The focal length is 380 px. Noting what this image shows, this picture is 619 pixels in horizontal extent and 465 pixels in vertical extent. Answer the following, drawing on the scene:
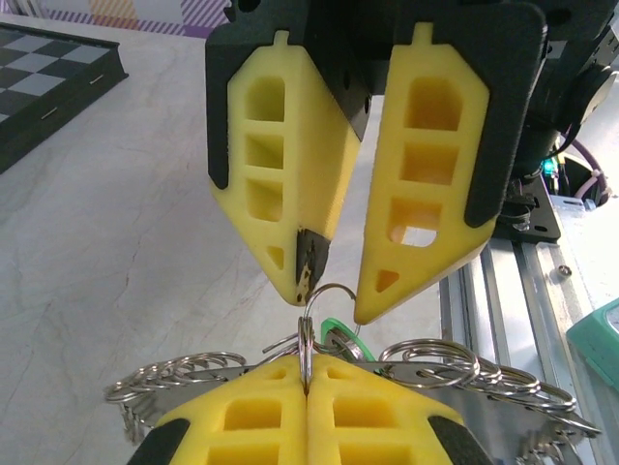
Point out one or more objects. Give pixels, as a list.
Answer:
- mint-green key [343, 329]

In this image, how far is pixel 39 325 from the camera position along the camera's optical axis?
0.850ft

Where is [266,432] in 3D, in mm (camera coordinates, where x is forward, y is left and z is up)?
(60, 6, -32)

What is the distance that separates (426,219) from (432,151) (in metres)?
0.016

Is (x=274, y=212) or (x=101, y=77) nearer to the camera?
(x=274, y=212)

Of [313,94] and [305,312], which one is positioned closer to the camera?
[313,94]

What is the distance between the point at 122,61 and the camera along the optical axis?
52.7 cm

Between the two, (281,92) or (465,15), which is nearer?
(465,15)

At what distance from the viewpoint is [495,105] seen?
0.069 metres

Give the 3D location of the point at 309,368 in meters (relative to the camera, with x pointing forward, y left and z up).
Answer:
(0.082, -0.001, -0.029)

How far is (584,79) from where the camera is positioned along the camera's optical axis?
281 millimetres

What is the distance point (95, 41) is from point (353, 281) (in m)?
0.447

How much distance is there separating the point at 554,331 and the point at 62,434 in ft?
1.073

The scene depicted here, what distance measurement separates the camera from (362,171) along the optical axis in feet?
1.265

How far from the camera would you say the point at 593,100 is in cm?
28.5

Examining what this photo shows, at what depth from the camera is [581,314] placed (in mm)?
281

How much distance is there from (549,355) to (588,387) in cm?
2.7

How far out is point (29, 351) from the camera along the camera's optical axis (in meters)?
0.247
